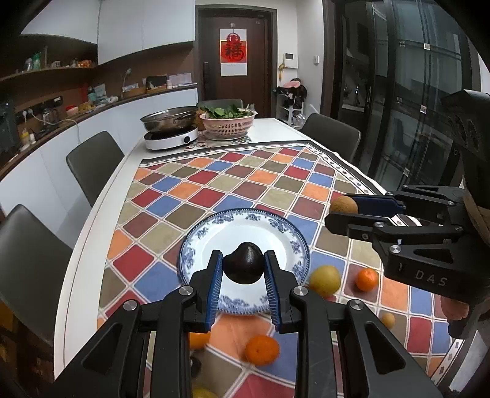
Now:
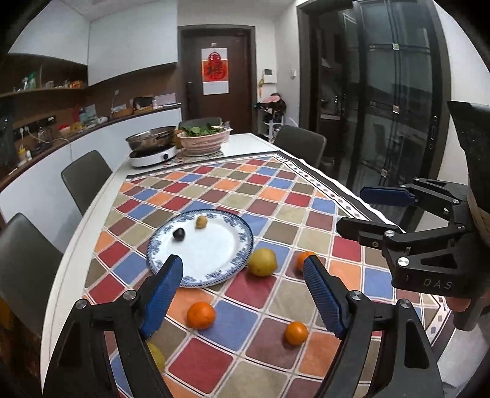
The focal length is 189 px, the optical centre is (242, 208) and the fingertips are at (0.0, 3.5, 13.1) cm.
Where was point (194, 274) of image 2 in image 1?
[246, 296]
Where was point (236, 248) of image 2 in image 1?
[290, 261]
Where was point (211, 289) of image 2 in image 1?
[267, 314]
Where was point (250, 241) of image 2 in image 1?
[305, 252]
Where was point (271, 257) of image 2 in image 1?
[336, 275]
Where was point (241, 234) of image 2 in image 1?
[293, 242]
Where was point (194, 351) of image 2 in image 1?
[252, 388]
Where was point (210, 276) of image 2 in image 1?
[265, 299]
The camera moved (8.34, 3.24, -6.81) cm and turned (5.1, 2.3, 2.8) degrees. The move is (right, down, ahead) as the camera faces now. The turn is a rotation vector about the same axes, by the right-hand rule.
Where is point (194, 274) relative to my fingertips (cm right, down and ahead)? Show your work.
Match in image 1: (246, 296)
Lens distortion: too large to triangulate
Depth by eye: about 30.3 cm
Right of the camera: about -8.2 cm
Down from the camera: about 11.4 cm
From the fingertips = (right, down, depth) - fingertips = (-8.2, 11.4, 30.3) - (0.0, 3.5, 13.1) = (-8.2, 7.9, 17.2) cm
Would the fingertips close on that exact spot? no
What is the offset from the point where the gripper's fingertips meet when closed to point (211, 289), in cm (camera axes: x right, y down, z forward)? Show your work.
Match in image 1: (267, 314)
Lens distortion: too large to triangulate
Depth by eye: about 28.7 cm
Right of the camera: about -5.1 cm
Down from the camera: about 13.3 cm
From the fingertips = (right, down, depth) - fingertips = (-5.1, 13.3, 28.7) - (0.0, 3.5, 13.1) = (-5.1, 9.8, 15.6) cm
Would the fingertips close on that exact spot? no
